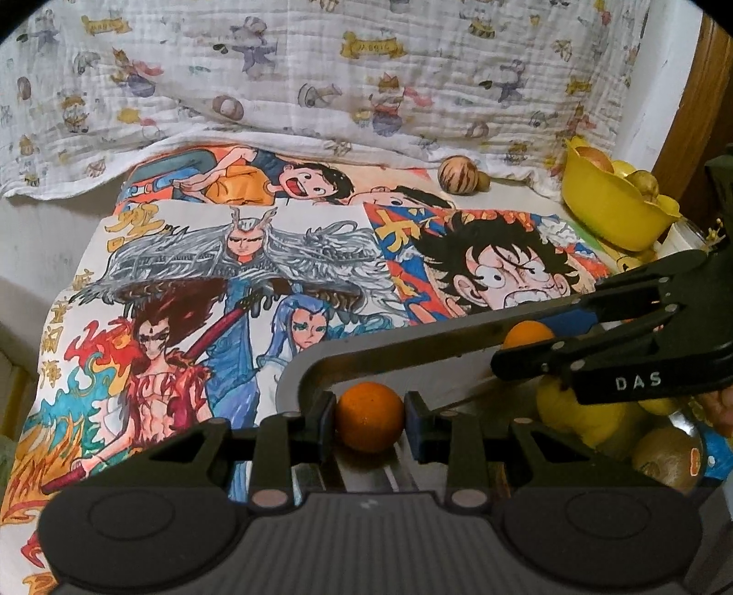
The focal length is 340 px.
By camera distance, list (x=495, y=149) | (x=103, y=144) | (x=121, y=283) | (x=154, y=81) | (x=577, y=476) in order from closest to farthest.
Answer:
(x=577, y=476), (x=121, y=283), (x=154, y=81), (x=103, y=144), (x=495, y=149)

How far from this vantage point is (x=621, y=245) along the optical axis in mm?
367

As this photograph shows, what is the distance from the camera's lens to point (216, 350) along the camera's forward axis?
6.97 inches

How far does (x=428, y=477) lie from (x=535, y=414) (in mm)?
85

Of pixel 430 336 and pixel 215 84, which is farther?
pixel 215 84

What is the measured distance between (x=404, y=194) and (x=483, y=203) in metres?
0.103

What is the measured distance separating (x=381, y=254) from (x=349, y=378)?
121mm

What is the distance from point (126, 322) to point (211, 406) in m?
0.079

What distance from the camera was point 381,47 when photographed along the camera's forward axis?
27.6cm

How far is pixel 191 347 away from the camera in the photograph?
173 mm

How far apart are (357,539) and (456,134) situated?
446 mm

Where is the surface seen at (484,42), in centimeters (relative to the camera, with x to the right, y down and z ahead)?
(13.5, -32.4, 28.5)

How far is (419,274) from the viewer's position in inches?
10.40

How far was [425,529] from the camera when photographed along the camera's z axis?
4.9 cm

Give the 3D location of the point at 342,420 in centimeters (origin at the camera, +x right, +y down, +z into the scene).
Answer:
(-1.2, 4.6, 14.6)

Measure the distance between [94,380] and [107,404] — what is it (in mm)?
18

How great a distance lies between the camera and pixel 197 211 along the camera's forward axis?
26.6 cm

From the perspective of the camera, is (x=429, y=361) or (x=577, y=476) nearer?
(x=577, y=476)

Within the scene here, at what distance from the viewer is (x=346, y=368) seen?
188 millimetres

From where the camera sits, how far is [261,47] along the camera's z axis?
0.250 meters

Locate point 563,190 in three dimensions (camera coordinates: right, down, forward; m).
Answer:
(0.287, -0.190, 0.422)

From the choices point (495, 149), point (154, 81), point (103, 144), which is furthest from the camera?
point (495, 149)

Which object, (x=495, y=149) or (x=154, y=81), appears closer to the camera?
(x=154, y=81)
